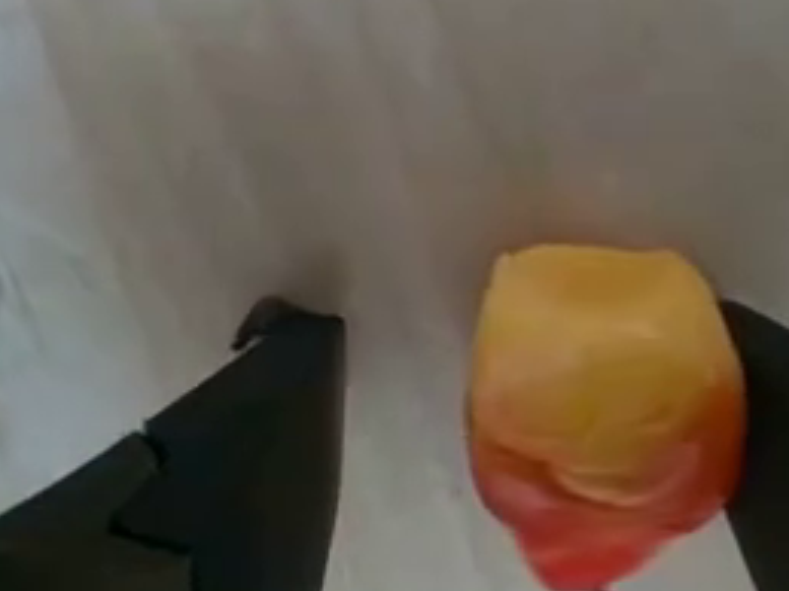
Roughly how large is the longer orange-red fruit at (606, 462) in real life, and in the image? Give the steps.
True span ≈ 3.0 cm
Opposite edges: (606, 251), (606, 583)
Apparent span = 583 − 251 = 332 px
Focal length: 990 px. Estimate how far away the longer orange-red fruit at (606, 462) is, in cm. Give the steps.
Distance = focal length × true span ÷ apparent span = 990 × 3.0 ÷ 332 = 8.9 cm
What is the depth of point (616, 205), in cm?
10.2
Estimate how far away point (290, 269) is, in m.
0.10
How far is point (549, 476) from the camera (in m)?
0.09
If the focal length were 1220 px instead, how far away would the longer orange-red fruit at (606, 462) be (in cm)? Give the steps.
Distance = focal length × true span ÷ apparent span = 1220 × 3.0 ÷ 332 = 11.0 cm
